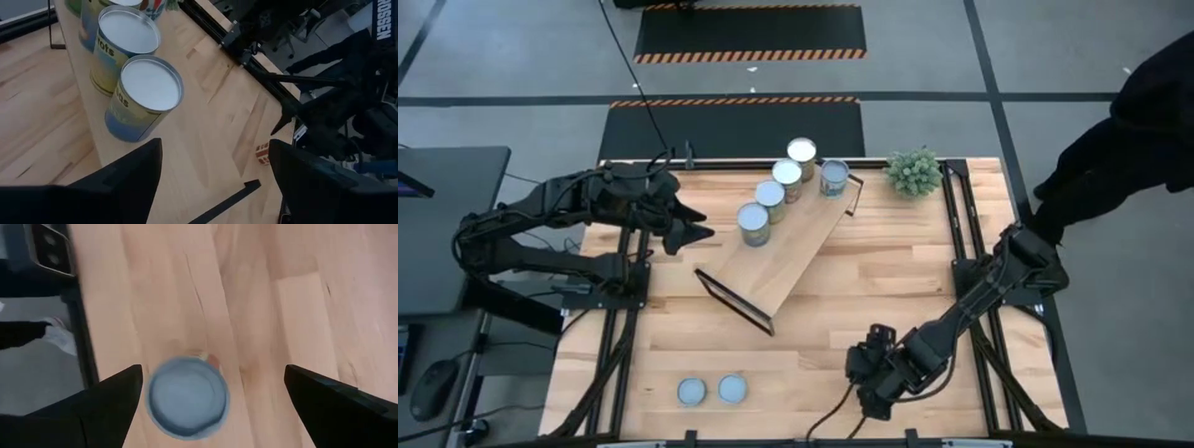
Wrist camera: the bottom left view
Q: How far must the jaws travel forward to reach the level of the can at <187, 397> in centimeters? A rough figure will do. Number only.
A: 3
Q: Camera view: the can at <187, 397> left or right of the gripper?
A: left
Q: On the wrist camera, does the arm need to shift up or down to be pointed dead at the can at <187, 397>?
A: down
